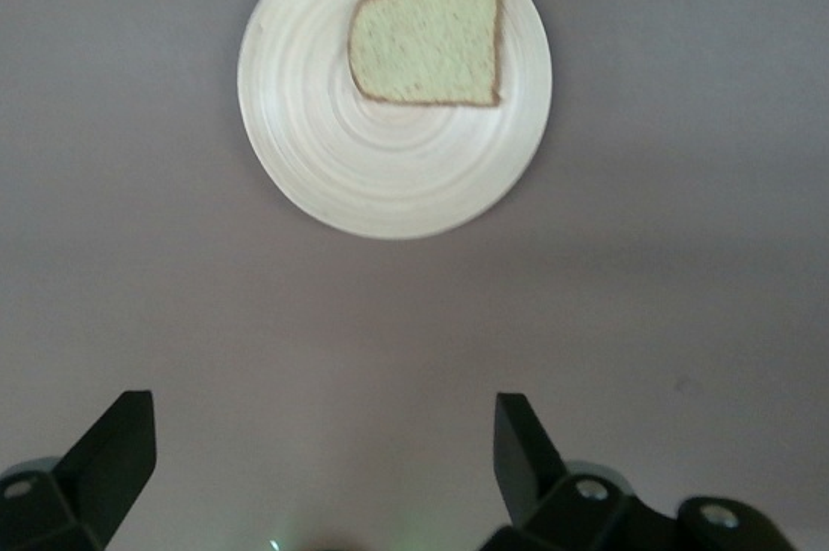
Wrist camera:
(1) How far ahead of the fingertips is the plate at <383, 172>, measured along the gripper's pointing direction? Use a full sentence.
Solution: In the gripper's forward direction, the gap from the tips to the plate at <383, 172> measures 44.1cm.
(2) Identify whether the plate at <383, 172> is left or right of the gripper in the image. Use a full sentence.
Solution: Compared with the jaws, the plate at <383, 172> is off to the right.
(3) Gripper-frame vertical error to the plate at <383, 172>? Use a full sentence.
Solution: The up/down offset of the plate at <383, 172> from the tool axis, in the gripper's own frame, is 6.2cm up.
